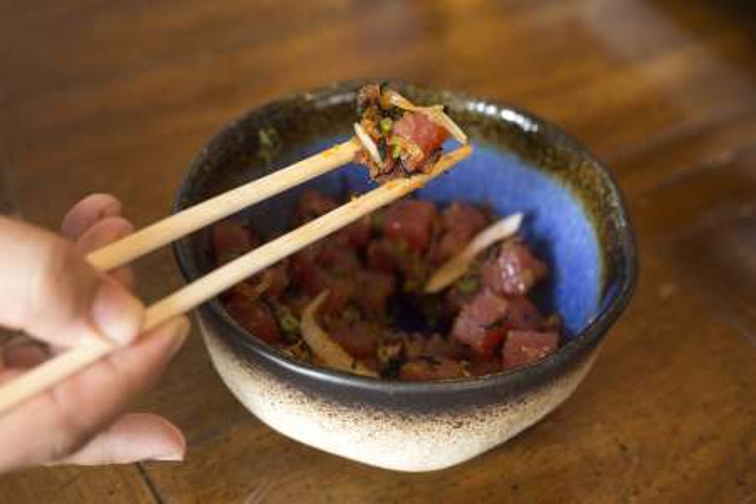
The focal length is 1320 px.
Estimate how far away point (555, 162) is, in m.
0.42
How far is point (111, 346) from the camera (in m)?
0.31
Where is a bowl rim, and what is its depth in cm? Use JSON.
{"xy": [452, 383], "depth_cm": 34.1}
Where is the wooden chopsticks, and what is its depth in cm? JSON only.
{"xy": [222, 207], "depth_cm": 34.1}
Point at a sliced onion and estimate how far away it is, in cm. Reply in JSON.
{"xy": [472, 252], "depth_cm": 42.7}
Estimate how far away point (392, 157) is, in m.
0.38
